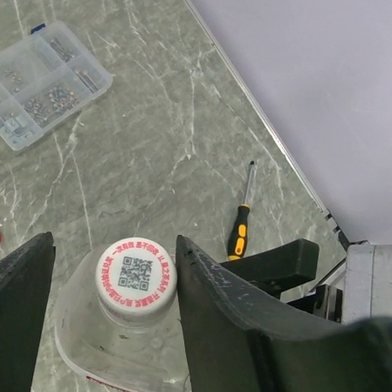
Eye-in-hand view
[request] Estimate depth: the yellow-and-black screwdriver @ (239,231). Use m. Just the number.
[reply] 0.654
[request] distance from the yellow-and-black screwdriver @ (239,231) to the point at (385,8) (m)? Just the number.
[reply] 0.398
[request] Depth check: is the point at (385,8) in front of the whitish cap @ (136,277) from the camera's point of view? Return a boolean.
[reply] false
